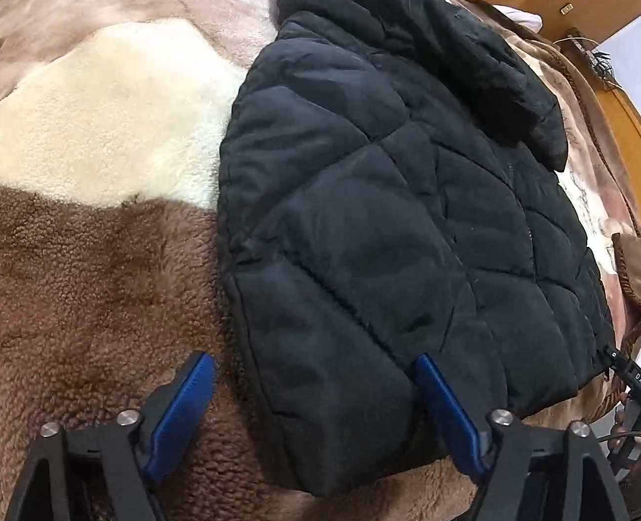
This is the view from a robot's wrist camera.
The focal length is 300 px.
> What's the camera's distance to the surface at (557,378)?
The surface at (557,378) sits about 15.4 cm away.
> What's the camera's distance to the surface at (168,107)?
The surface at (168,107) sits about 14.2 cm away.
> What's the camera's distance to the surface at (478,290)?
The surface at (478,290) sits about 16.3 cm away.
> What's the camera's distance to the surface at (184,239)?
The surface at (184,239) sits about 12.7 cm away.
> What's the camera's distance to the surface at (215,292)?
The surface at (215,292) sits about 12.5 cm away.
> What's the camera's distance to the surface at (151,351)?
The surface at (151,351) sits about 10.4 cm away.
